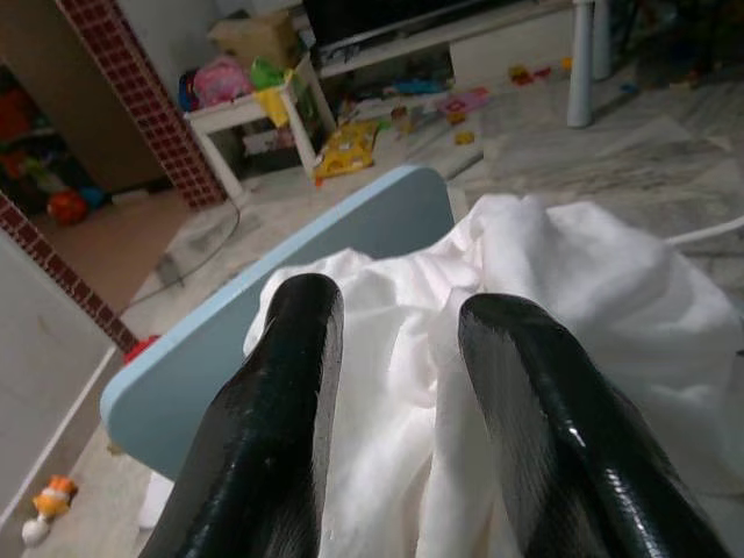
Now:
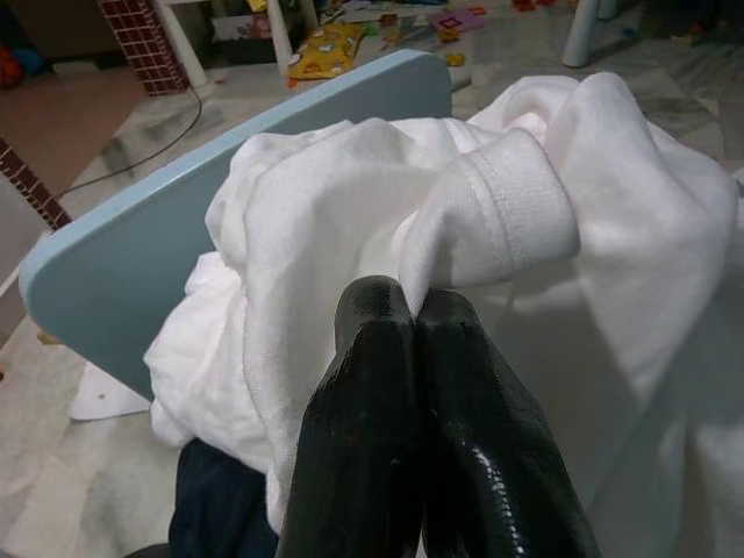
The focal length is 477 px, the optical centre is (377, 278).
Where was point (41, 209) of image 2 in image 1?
[106, 328]
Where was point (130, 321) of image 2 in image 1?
[189, 434]
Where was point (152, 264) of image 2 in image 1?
[204, 382]
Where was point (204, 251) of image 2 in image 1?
hidden
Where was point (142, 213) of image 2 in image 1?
[193, 341]
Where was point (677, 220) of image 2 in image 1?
hidden
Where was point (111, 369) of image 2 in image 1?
[175, 478]
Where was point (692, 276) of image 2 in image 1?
hidden
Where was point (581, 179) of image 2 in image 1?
hidden
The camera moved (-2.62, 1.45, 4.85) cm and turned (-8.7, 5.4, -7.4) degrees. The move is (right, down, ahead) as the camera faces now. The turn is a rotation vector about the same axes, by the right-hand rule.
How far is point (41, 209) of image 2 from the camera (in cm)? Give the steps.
Match in image 1: (106, 328)
Lens distortion: small
Without the rotation = (106, 328) rotated by (8.7, -5.4, 7.4) degrees = (43, 216)
Parallax in y = 216 - 209 = 7 px, too small to triangulate
Depth by eye ~ 118.9 cm
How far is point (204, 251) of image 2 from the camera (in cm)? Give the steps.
Match in image 1: hidden, so can't triangulate
Depth by eye ~ 31.6 cm
